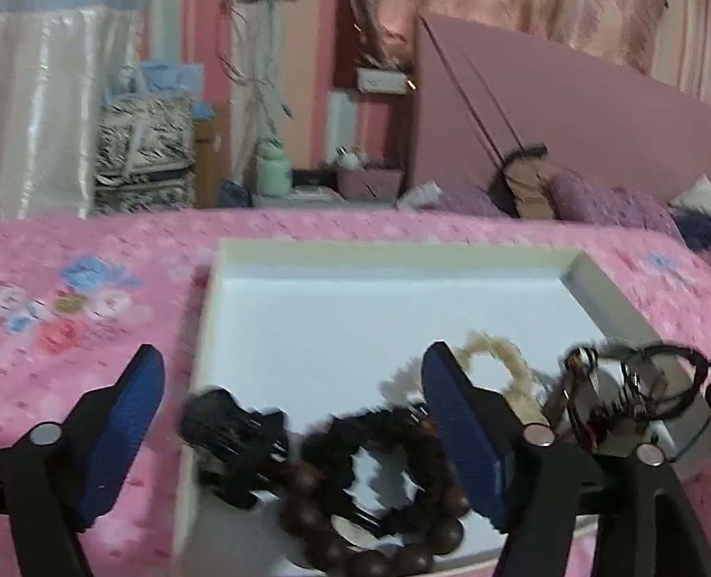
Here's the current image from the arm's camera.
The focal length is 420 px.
Could you estimate how far the spot at pixel column 241, row 223 is from the camera in centimeters? Number only. Answer: 38.3
Which one is less deep in the scene, the spot at pixel column 604, row 497 or the spot at pixel column 491, row 543? Answer: spot at pixel column 604, row 497
Estimate the distance from the camera to the spot at pixel column 493, row 387. (in centimeters) Number only. Answer: 26.1
Assess if the spot at pixel column 255, row 84 is at a larger distance from the camera than the spot at pixel column 612, row 88. (Y/N) Answer: N
Please report the distance between the lens and the spot at pixel column 519, row 425. (in centimeters) Number only. Answer: 8.4
